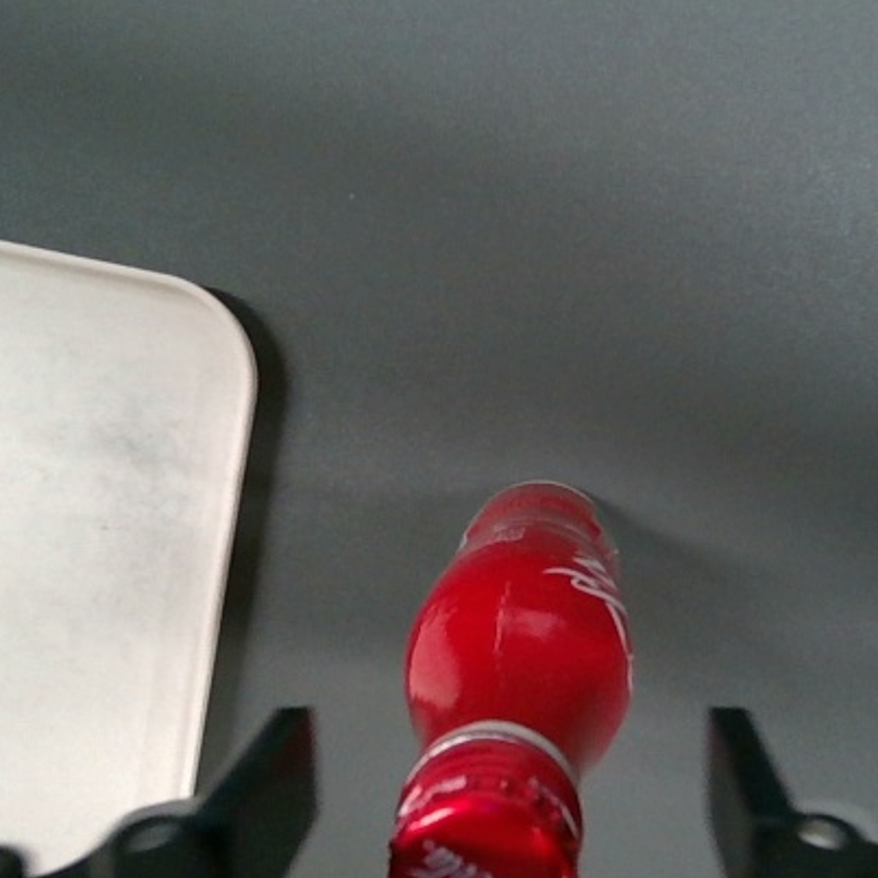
1. Does the red cap at (486,839) fall short of being as close to the camera as the bottle at (521,639)?
no
2. If a function returns true when its first argument is nearer the camera, does `check(the bottle at (521,639), the red cap at (486,839))` return true?
no
